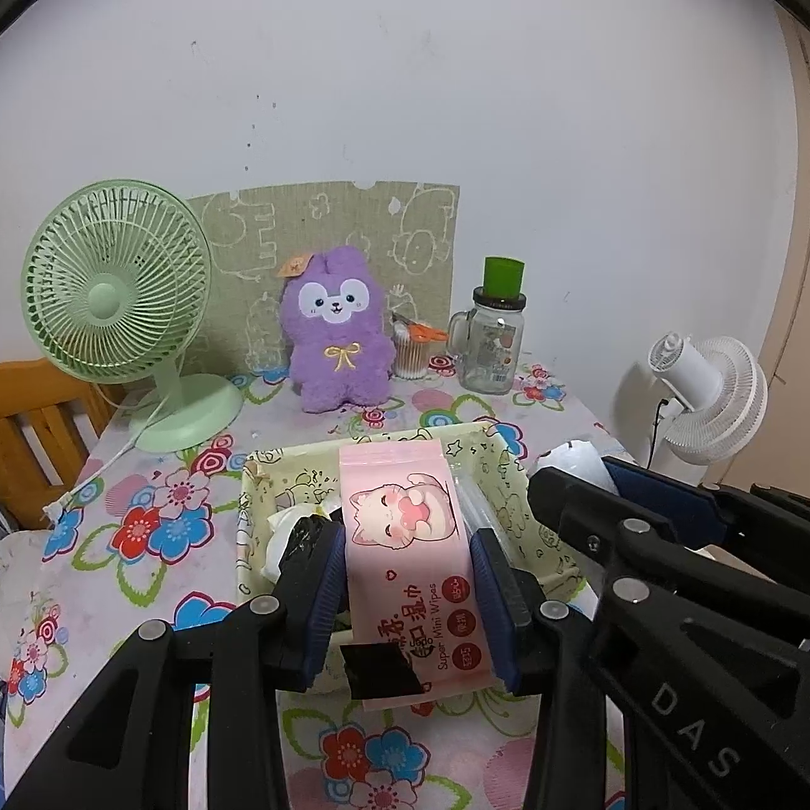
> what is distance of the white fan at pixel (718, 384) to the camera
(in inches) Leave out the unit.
22.4
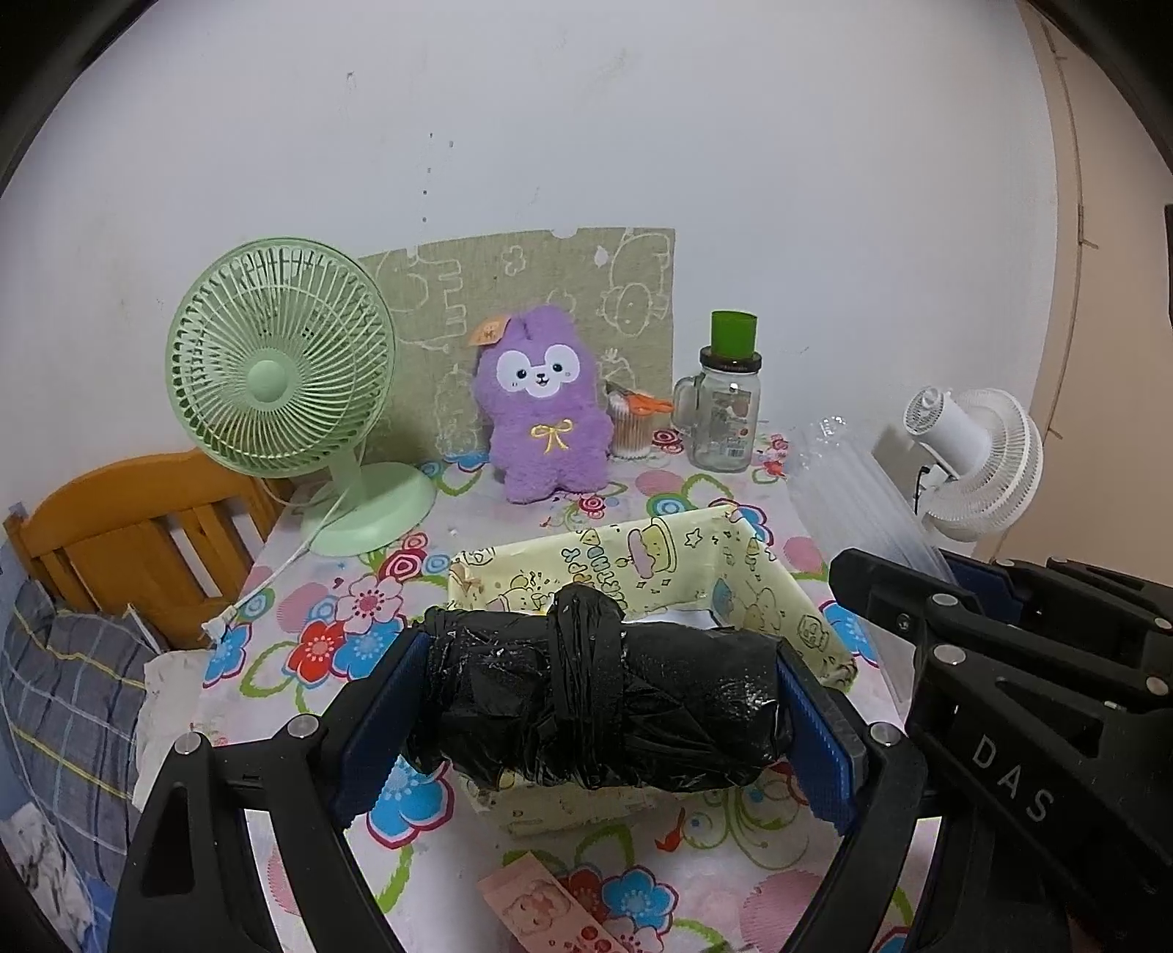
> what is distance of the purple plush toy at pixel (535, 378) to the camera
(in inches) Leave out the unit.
18.2
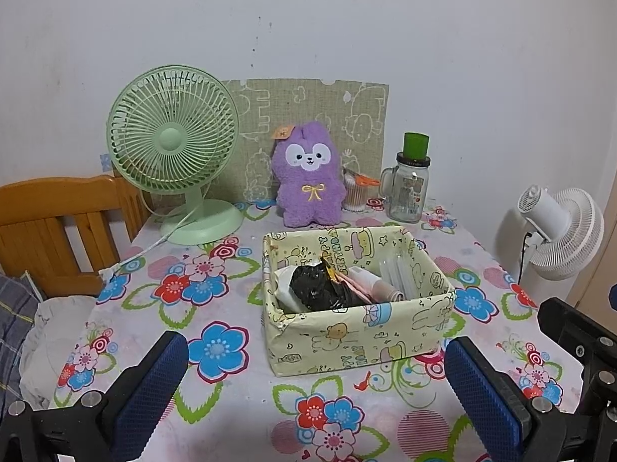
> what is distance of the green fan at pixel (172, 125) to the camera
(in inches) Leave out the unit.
15.4
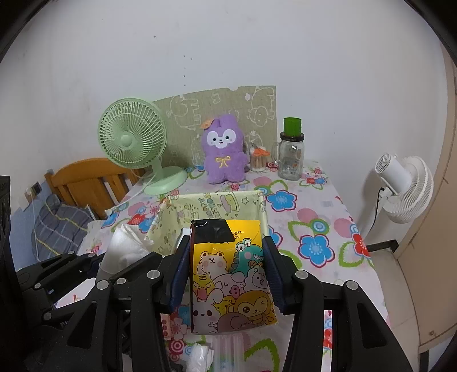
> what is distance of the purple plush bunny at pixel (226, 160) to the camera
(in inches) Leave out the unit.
20.4
